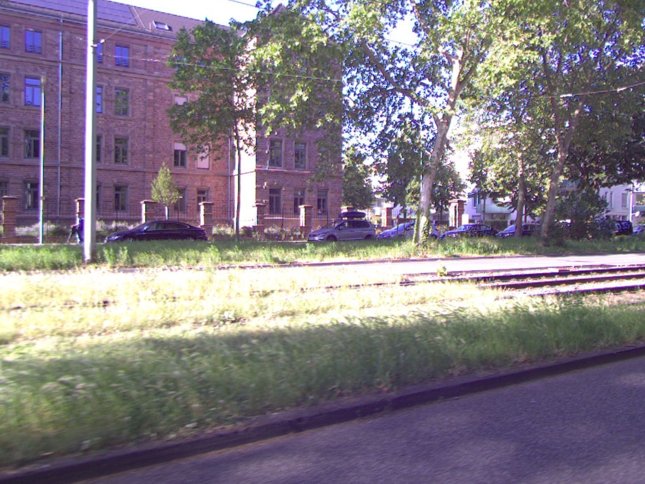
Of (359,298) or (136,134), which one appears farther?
(136,134)

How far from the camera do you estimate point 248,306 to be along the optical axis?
7.69 metres

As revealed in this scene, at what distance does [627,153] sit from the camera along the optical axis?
4174 cm

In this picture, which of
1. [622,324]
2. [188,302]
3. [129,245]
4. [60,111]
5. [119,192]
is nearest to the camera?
[622,324]

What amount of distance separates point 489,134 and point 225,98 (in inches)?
861

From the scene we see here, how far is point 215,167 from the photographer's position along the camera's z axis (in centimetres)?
4622

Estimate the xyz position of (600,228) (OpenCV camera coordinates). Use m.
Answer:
(19.09, -0.92, 36.26)

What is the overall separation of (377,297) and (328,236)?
17.3 meters

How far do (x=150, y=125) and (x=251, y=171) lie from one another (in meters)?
9.38

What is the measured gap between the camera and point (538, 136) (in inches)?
1546

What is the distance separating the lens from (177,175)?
44438 millimetres

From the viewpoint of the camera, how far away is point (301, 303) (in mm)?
8130

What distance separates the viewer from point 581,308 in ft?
20.1

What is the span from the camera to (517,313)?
6282 mm

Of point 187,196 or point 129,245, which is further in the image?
point 187,196

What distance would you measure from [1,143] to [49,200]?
8890mm

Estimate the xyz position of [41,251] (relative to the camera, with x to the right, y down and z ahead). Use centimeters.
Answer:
(-872, 27, 1612)

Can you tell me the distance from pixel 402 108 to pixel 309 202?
1454 centimetres

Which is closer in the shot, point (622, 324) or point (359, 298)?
point (622, 324)

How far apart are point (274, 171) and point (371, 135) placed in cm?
1653

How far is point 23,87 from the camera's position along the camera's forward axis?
126 ft

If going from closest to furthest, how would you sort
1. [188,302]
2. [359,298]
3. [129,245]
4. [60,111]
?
[188,302], [359,298], [129,245], [60,111]

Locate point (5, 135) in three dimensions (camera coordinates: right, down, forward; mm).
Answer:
(-23313, -7472, 37664)
